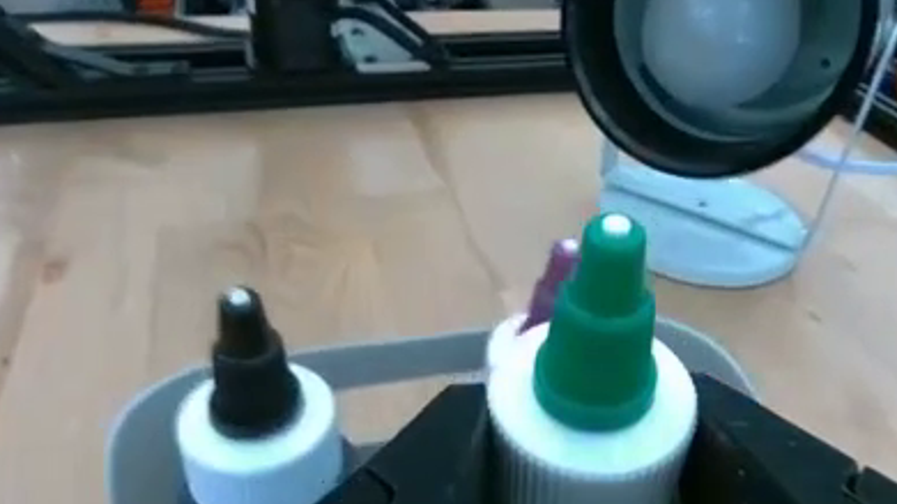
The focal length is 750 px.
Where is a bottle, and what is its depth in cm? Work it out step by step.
Pixel: (261, 440)
Edges: (176, 424), (329, 388)
Size in pixels = sqrt((329 - 176)^2 + (424 - 388)^2) = 157 px
True size ≈ 2.6 cm
Depth = focal length * true size / size in pixels = 750 * 2.6 / 157 = 12.4 cm
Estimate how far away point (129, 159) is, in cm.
39.8
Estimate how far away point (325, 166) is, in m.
0.407
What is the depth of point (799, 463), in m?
0.074
